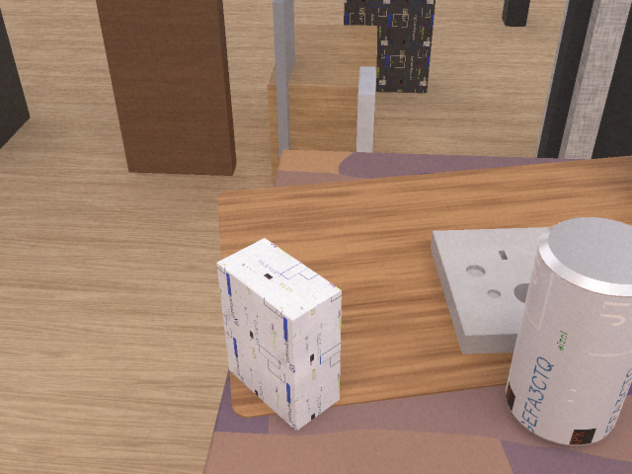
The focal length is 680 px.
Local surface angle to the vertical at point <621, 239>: 90 degrees
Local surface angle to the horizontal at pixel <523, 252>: 0 degrees
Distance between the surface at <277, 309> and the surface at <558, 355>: 6 inches
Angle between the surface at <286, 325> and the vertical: 0 degrees
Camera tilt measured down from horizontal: 36 degrees
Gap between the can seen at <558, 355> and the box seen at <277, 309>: 4 inches
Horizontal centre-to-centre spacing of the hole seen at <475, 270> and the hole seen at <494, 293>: 1 inch
